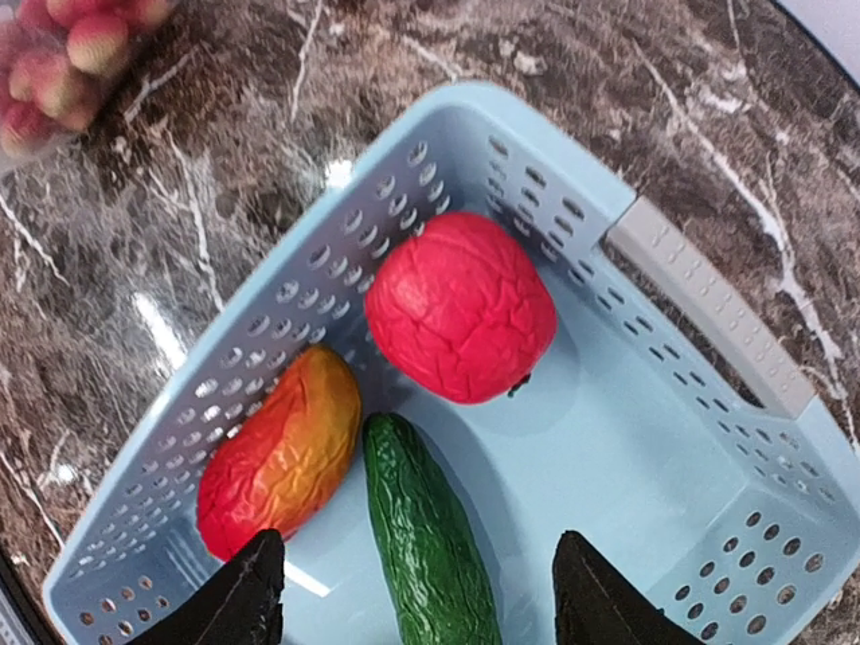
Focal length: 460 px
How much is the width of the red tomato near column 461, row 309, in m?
0.06 m

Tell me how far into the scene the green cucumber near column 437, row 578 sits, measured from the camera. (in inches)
6 in

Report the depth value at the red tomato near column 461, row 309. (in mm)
140 mm

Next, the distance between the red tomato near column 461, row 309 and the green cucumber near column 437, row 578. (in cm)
11 cm

